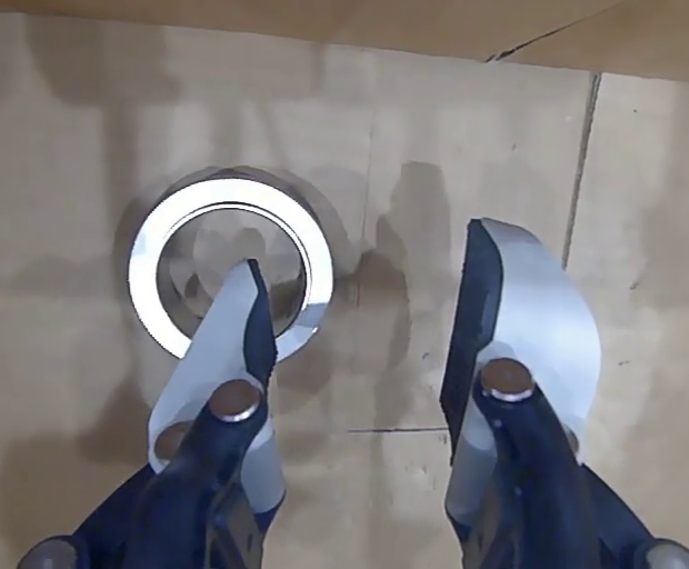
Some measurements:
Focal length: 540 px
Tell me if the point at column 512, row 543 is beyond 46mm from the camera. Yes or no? yes
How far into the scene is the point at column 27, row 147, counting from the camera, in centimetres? 14.5cm
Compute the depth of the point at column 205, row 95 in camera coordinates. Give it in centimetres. 14.5cm
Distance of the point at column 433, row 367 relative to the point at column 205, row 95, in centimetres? 10.5cm
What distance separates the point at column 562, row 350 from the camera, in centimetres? 9.3cm
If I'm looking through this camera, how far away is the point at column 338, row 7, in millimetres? 112mm
